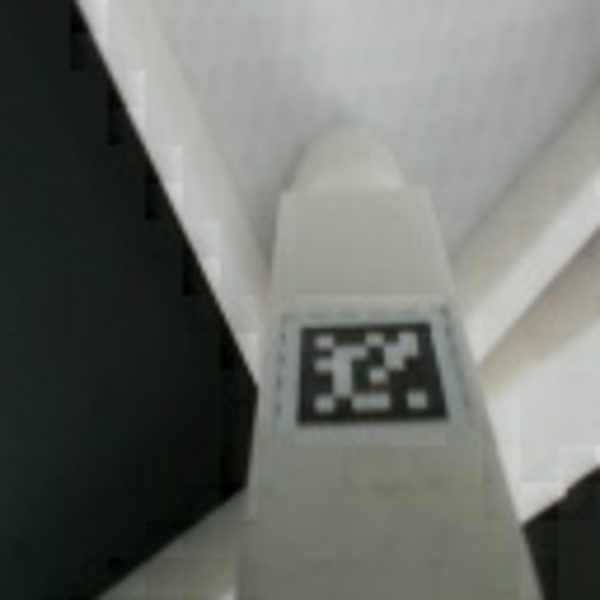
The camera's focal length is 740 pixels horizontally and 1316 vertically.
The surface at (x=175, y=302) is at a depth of 198 millimetres.
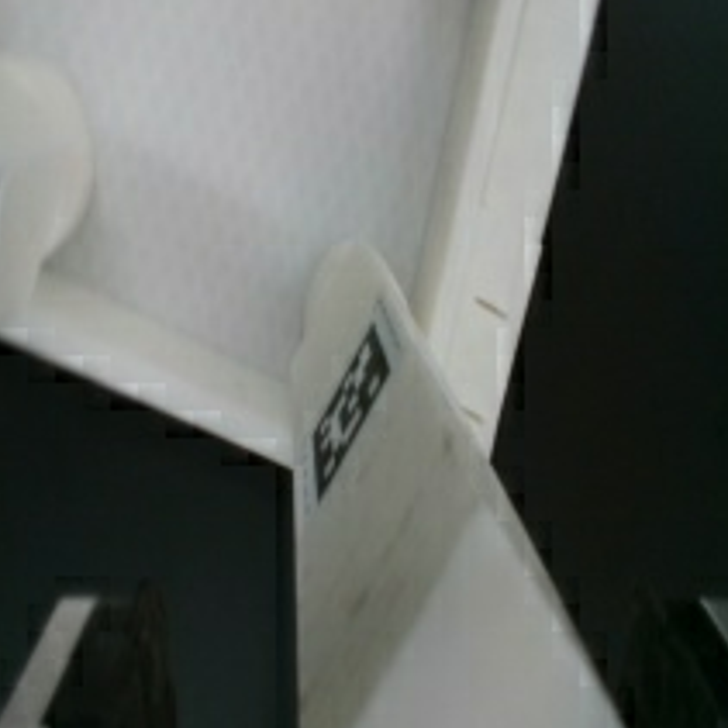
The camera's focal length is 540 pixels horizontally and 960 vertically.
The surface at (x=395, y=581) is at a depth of 75 millimetres.
